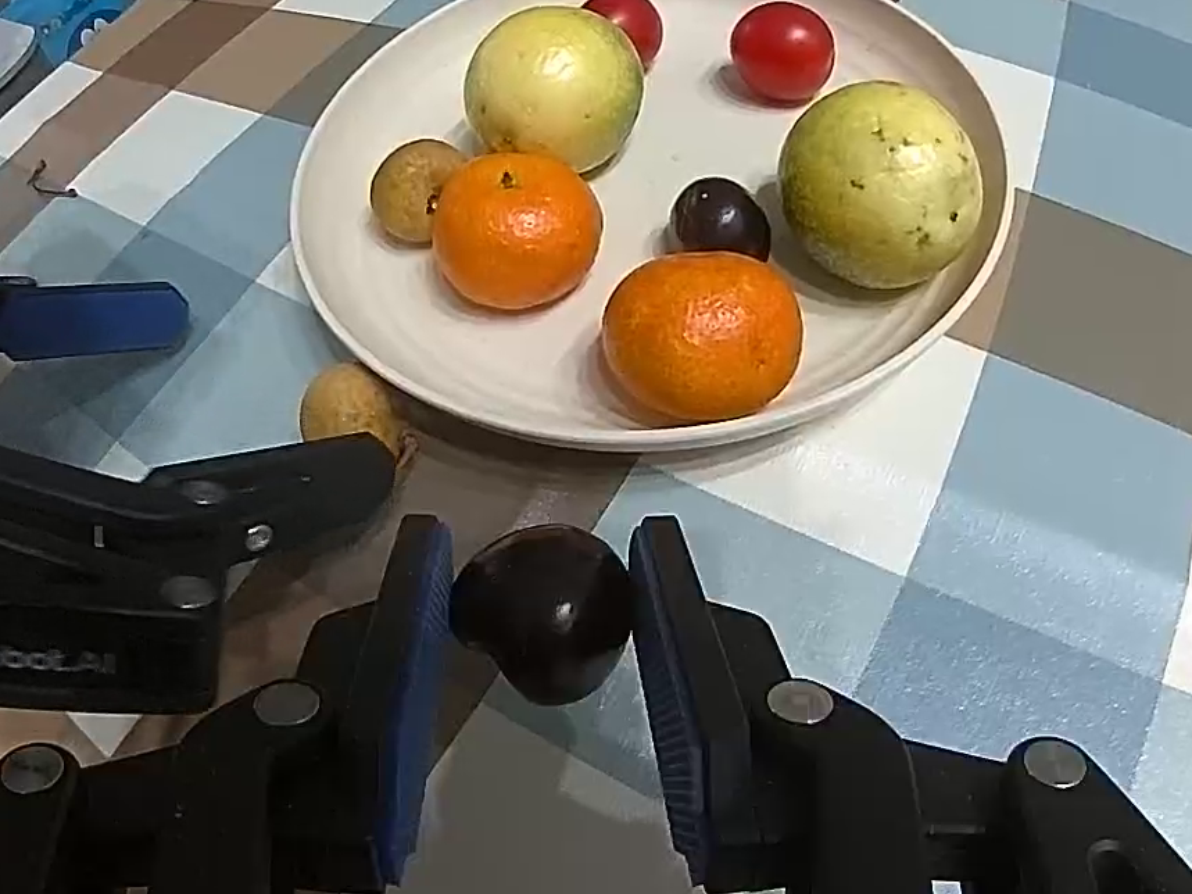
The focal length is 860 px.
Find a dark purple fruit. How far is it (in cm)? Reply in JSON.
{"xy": [539, 600], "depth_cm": 11.6}
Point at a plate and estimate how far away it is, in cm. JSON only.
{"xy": [532, 374], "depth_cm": 20.6}
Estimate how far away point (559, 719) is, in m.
0.157
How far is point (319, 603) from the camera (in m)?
0.181
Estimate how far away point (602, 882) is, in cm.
13.5
